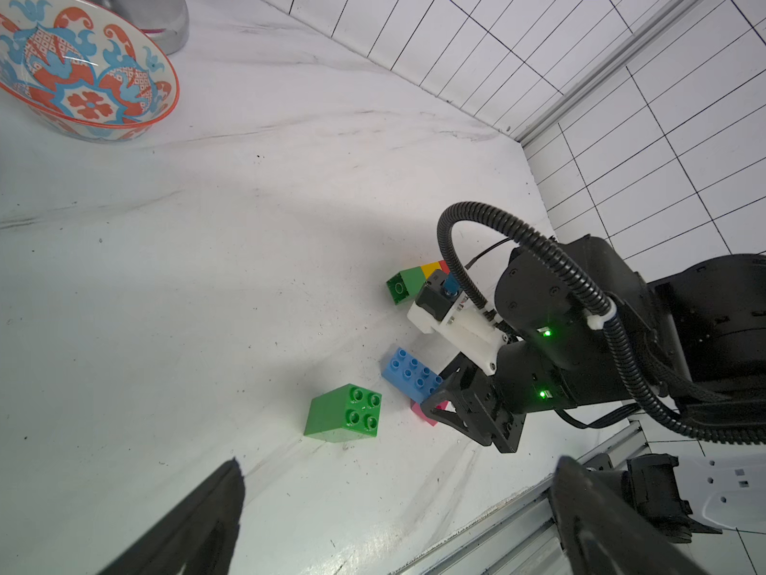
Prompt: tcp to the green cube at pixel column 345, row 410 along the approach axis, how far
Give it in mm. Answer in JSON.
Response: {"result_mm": 117}

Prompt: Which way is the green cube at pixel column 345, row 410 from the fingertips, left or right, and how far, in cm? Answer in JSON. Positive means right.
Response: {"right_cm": -3.0}

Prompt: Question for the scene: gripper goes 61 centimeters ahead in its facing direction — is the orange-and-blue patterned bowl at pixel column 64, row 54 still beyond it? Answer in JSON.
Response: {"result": false}

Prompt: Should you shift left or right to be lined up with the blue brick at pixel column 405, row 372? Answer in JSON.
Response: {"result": "right"}

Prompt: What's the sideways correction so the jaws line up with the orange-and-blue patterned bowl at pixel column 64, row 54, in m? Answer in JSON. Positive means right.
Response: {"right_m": -0.272}

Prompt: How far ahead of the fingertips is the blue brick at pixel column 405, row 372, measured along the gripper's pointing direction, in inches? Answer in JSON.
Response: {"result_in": 8.3}

